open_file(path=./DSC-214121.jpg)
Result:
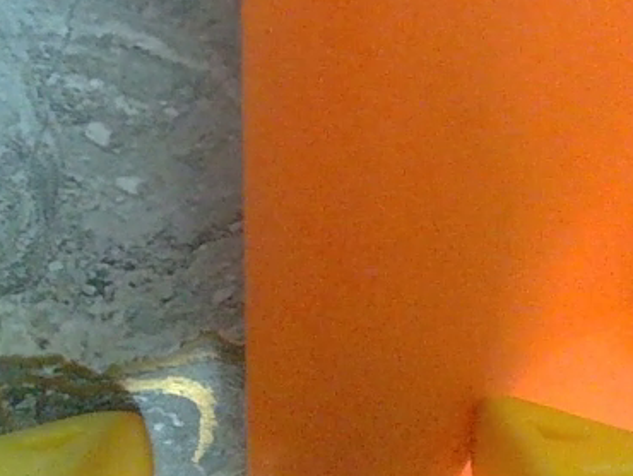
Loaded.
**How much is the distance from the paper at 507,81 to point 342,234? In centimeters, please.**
Roughly 2.8 centimetres

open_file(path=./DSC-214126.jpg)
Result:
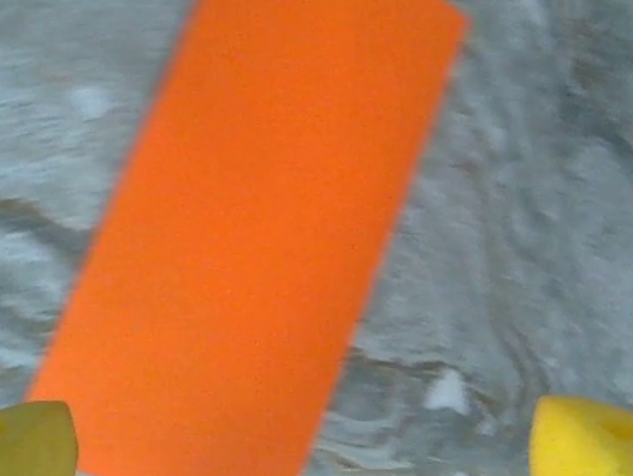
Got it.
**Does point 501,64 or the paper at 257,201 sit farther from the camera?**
Point 501,64

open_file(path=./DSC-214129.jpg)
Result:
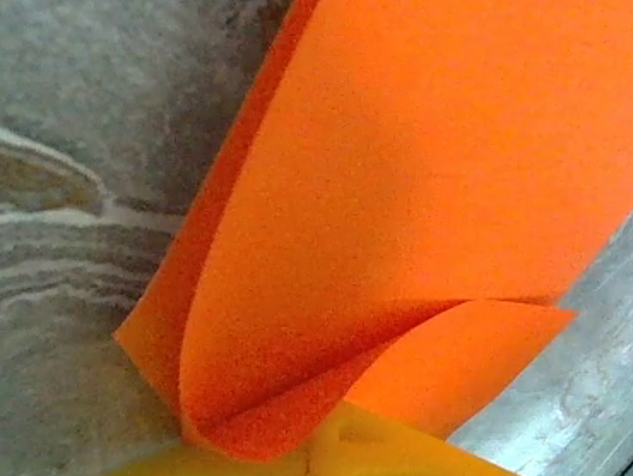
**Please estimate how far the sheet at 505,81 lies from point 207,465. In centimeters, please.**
Roughly 5.3 centimetres

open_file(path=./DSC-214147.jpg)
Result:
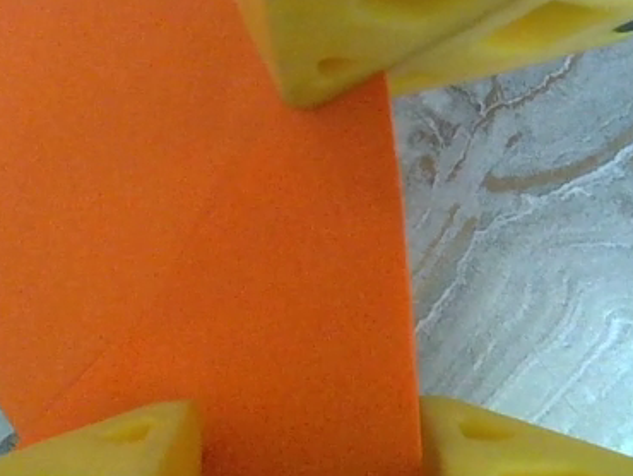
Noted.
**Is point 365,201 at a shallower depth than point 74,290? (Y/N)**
Y

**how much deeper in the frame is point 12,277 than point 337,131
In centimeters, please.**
Roughly 3.0 centimetres

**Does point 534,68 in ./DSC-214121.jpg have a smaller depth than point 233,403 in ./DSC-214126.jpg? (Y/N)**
Y

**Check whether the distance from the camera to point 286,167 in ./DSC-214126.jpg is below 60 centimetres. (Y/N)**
Y

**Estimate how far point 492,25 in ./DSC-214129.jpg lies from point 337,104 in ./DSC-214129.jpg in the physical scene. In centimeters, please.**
Roughly 2.0 centimetres

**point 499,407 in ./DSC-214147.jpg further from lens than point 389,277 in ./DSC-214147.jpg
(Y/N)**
Y

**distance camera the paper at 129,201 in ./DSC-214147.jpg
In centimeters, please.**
Roughly 10.1 centimetres

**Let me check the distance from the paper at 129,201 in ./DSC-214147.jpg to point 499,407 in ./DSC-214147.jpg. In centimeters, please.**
Roughly 6.9 centimetres

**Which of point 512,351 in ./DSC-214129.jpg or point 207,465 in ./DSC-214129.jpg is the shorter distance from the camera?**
Point 207,465 in ./DSC-214129.jpg

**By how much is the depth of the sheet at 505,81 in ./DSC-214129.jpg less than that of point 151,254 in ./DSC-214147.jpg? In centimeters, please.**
2.4 centimetres

